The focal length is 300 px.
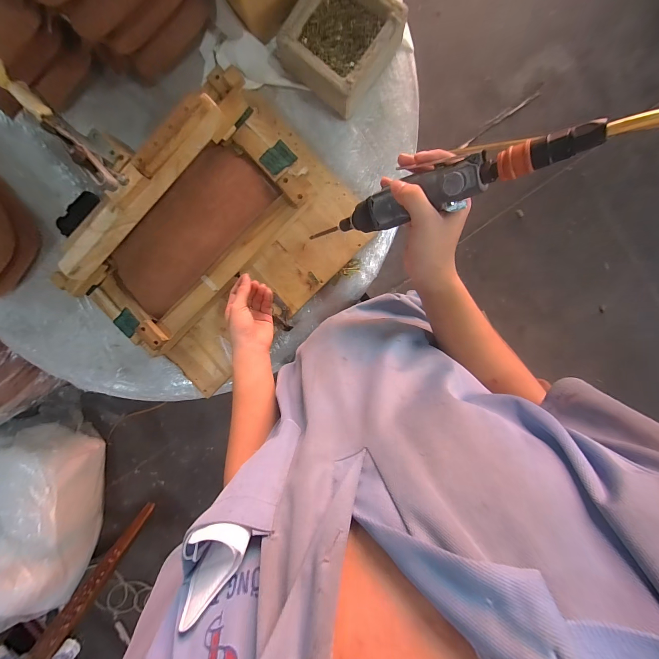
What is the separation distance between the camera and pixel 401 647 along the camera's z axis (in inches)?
5.09

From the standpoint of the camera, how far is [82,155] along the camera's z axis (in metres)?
0.416

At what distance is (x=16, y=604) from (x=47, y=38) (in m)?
2.036

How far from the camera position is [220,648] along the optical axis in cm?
15.4

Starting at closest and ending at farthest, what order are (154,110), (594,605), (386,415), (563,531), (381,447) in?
1. (594,605)
2. (563,531)
3. (381,447)
4. (386,415)
5. (154,110)

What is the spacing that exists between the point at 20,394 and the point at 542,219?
2469 mm

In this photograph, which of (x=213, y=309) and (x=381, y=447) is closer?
(x=381, y=447)

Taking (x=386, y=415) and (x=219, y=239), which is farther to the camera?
(x=219, y=239)

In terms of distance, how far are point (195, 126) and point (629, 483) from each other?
2.125ft

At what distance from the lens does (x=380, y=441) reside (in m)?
0.207

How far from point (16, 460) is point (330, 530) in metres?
1.854

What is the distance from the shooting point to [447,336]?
1.218ft

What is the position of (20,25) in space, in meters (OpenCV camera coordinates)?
(-0.492, -0.484, 0.470)

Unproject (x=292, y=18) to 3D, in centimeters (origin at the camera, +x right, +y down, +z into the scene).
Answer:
(-6.5, -54.2, 51.5)

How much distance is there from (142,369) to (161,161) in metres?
0.452

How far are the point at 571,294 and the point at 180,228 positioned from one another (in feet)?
5.700

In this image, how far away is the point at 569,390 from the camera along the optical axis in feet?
0.914

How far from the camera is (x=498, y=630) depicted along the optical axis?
0.112m

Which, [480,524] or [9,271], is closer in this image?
[480,524]

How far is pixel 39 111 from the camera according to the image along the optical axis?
1.416 ft

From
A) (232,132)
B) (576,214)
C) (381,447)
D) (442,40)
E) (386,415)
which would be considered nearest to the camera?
(381,447)

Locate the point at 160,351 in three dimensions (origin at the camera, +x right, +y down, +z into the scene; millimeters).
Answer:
(-363, 47, 634)

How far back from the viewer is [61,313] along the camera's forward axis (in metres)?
0.670
